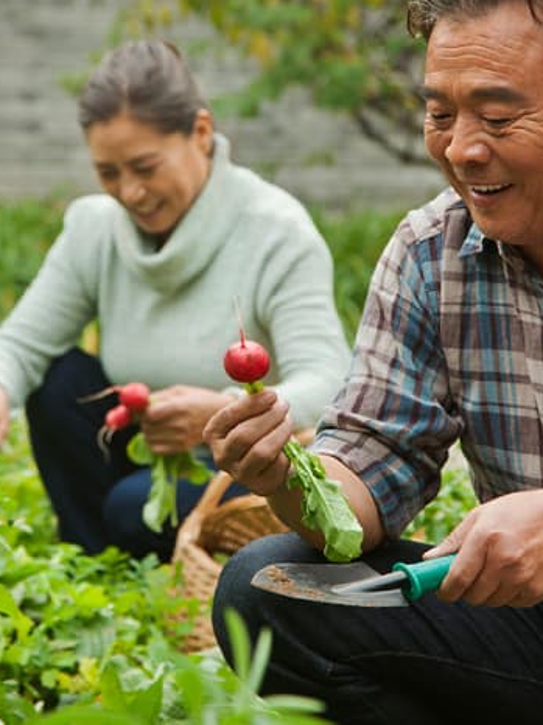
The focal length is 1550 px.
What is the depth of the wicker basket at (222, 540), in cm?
305.5
